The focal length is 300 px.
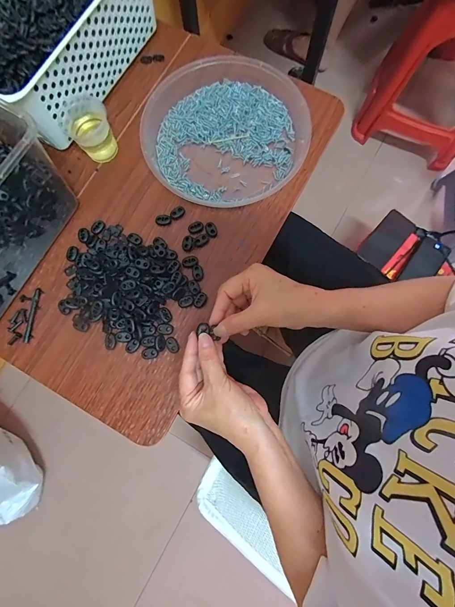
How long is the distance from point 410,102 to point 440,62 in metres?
0.199

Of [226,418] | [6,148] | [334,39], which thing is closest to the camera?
[226,418]

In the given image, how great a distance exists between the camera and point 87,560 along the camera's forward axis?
102.5 centimetres

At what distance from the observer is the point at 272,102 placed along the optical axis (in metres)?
0.461

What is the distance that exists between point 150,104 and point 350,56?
1026mm

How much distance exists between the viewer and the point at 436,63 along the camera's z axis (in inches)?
43.27

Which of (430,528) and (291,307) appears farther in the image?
(291,307)

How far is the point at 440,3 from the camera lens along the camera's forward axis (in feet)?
2.211

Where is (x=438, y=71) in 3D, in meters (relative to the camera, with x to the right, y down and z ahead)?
(0.756, -0.830, 1.091)

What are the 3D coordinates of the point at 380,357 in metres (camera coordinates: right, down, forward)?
(0.151, 0.053, 0.301)

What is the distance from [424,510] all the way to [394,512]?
22mm

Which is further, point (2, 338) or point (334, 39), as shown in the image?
point (334, 39)

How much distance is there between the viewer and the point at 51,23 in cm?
43.5

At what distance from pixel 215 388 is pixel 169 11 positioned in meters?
0.968

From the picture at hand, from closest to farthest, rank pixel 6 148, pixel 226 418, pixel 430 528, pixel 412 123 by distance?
pixel 430 528 < pixel 226 418 < pixel 6 148 < pixel 412 123

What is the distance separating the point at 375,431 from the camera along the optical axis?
25.9 cm

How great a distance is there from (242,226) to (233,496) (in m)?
0.505

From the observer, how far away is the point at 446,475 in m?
0.192

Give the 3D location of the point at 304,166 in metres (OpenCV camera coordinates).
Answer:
(0.113, -0.201, 0.446)

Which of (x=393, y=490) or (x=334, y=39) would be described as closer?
(x=393, y=490)

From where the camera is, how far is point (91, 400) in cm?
39.9

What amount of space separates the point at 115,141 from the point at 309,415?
475 mm

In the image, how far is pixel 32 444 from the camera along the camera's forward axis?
90.8 cm
